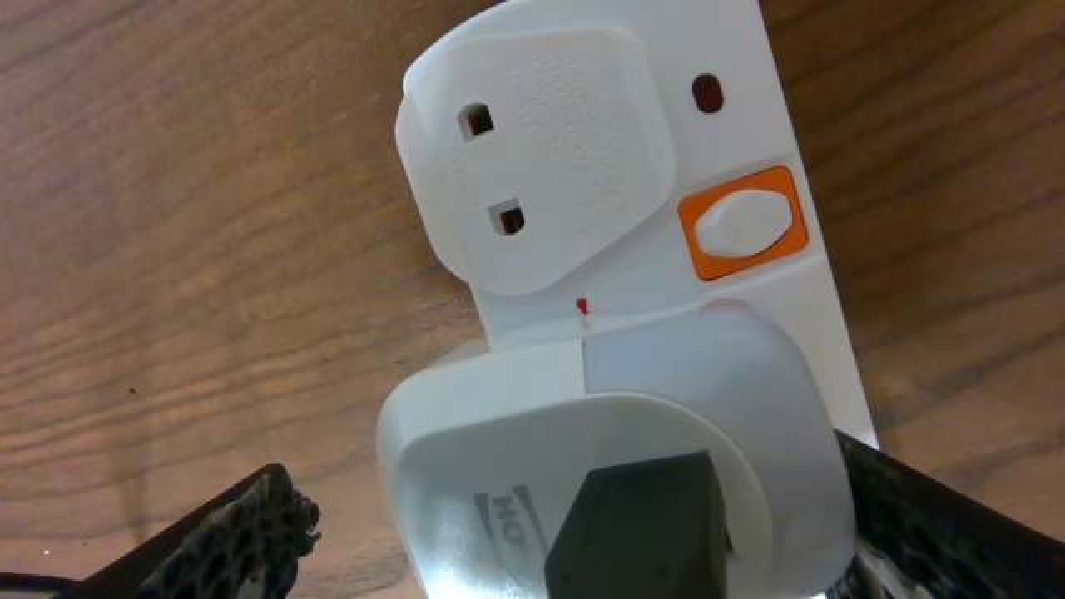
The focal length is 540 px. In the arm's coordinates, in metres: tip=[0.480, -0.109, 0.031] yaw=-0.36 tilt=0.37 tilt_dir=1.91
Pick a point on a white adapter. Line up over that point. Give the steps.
White adapter: pixel (596, 138)
Going straight down, the gripper lands at: (525, 494)
Error right in the image ≈ 0.010 m
Error up in the image ≈ 0.062 m
Image right, in the arm's axes = (cos(yaw), sin(yaw)) = (cos(-0.36), sin(-0.36)) = (0.936, -0.352)
Image up, in the arm's axes = (-sin(yaw), cos(yaw)) = (0.352, 0.936)
Move = error right * image right + error up * image up = 0.010 * (0.936, -0.352) + 0.062 * (0.352, 0.936) = (0.031, 0.055) m
Goal = tip + move = (0.480, -0.109) + (0.031, 0.055) = (0.511, -0.054) m
Distance to move = sqrt(0.031^2 + 0.055^2) = 0.063 m
Lined up to begin with (within 0.02 m)? 0.063 >= 0.02, so no
